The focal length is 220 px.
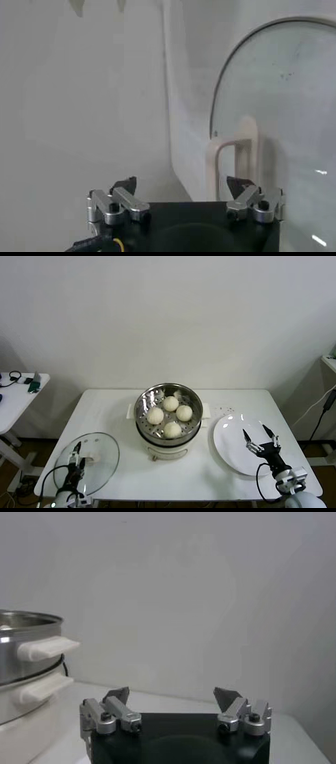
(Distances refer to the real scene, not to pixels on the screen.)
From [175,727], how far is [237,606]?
0.468 m

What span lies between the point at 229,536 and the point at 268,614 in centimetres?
20.9

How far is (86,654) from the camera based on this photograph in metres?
0.660

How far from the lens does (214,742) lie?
0.133 m

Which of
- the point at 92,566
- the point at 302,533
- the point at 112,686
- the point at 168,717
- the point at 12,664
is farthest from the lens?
the point at 112,686

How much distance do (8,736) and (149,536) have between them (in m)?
0.510

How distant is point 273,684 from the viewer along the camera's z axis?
22.92 inches

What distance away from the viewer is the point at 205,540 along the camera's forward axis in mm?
547

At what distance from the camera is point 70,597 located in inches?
25.16

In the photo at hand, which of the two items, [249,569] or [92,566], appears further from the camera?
[92,566]

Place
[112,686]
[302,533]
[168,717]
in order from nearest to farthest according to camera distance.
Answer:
[168,717], [302,533], [112,686]

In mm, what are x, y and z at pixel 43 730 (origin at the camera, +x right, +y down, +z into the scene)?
(-205, 151, 359)

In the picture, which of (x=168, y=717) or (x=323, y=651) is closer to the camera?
(x=168, y=717)

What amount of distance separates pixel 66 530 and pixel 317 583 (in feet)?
2.152

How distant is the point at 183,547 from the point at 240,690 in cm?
40.0

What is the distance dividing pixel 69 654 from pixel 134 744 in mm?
610

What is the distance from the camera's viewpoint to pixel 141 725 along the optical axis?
14.5 centimetres

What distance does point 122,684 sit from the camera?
0.656 metres

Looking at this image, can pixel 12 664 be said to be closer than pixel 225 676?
Yes

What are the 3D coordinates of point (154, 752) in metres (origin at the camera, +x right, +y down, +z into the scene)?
(-0.007, 0.062, 0.121)

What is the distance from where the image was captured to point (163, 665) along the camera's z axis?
0.624m

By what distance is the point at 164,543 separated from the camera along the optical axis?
1.859 ft

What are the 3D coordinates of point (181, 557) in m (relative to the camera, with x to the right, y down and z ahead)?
(0.032, -0.202, 0.565)
